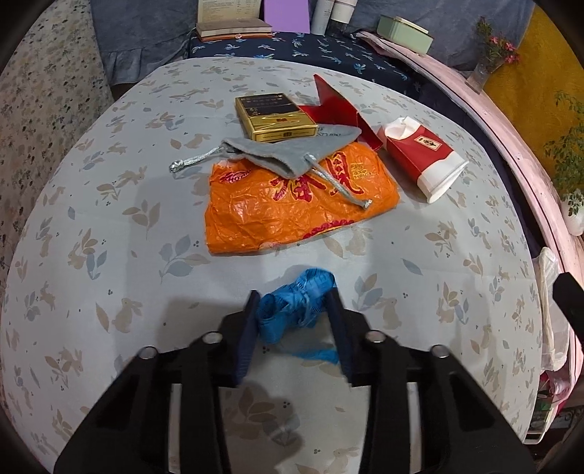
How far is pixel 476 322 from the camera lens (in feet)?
0.459

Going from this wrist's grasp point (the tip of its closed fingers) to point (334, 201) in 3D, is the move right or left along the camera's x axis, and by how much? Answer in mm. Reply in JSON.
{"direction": "right", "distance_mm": 27}

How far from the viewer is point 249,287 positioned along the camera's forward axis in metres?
0.129

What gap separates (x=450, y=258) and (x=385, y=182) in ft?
0.300

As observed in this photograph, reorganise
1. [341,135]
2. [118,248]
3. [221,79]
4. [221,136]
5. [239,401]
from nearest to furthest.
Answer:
1. [239,401]
2. [118,248]
3. [341,135]
4. [221,136]
5. [221,79]

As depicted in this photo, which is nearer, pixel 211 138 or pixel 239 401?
pixel 239 401

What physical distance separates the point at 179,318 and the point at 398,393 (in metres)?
0.116

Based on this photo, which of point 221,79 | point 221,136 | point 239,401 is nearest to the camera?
point 239,401

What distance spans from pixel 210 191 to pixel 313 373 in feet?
0.406

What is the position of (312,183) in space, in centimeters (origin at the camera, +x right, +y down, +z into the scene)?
(1.3, -3.3, 13.9)

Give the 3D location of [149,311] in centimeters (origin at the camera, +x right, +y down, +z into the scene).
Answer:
(-8.7, 4.5, 10.9)

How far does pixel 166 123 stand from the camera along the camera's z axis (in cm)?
18.6

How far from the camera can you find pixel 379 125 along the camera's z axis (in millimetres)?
238

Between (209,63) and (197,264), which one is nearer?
(197,264)

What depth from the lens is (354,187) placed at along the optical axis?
0.153m

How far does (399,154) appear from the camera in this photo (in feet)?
0.585

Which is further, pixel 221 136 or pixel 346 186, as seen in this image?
pixel 221 136

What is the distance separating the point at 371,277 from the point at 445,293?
73 millimetres

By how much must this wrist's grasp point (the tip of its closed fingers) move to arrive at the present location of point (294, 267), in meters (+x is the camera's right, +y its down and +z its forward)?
(0.001, -0.016, 0.009)

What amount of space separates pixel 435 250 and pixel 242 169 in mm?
166

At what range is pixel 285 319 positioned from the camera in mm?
109

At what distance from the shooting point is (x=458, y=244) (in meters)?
0.173

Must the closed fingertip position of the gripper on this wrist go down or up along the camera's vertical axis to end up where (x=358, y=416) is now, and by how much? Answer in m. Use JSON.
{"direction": "down", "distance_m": 0.076}

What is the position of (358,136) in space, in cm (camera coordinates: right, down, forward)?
(5.7, -8.7, 17.5)

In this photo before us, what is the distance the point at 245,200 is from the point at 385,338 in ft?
0.329

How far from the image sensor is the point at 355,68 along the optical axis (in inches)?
17.87

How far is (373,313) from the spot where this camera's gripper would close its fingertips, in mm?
54
